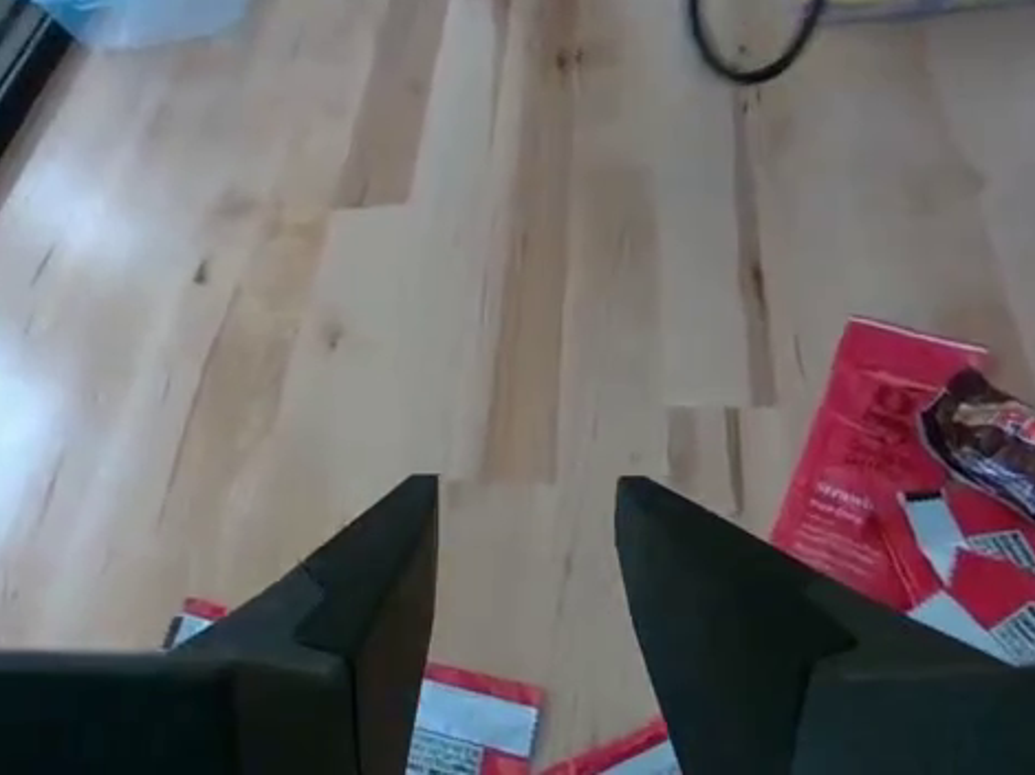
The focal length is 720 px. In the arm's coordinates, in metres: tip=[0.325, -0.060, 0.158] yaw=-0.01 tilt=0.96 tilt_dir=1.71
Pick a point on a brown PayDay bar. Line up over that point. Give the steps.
Brown PayDay bar: pixel (1007, 448)
Spot straight below the gripper: (596, 704)
Error right in the picture ≈ 0.146 m
Error up in the picture ≈ 0.070 m
Picture right, in the arm's axes = (cos(yaw), sin(yaw)) = (cos(-0.01), sin(-0.01)) = (1.000, -0.010)
Picture up, in the arm's axes = (-sin(yaw), cos(yaw)) = (0.010, 1.000)
Move = error right × picture right + error up × picture up = 0.146 × (1.000, -0.010) + 0.070 × (0.010, 1.000) = (0.147, 0.069) m
Target = tip + move = (0.325, -0.060) + (0.147, 0.069) = (0.472, 0.009) m
Distance to move = √(0.147² + 0.069²) = 0.162 m
Lined up already (within 0.02 m)? 0.162 ≥ 0.02, so no
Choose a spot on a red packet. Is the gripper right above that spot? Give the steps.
Red packet: pixel (864, 459)
Spot straight below the gripper: (596, 704)
Error right in the picture ≈ 0.106 m
Error up in the picture ≈ 0.078 m
Picture right, in the arm's axes = (cos(yaw), sin(yaw)) = (cos(-0.01), sin(-0.01)) = (1.000, -0.010)
Picture up, in the arm's axes = (-sin(yaw), cos(yaw)) = (0.010, 1.000)
Move = error right × picture right + error up × picture up = 0.106 × (1.000, -0.010) + 0.078 × (0.010, 1.000) = (0.107, 0.077) m
Target = tip + move = (0.325, -0.060) + (0.107, 0.077) = (0.432, 0.017) m
Distance to move = √(0.107² + 0.077²) = 0.132 m
Lined up (within 0.02 m)? 0.132 ≥ 0.02, so no
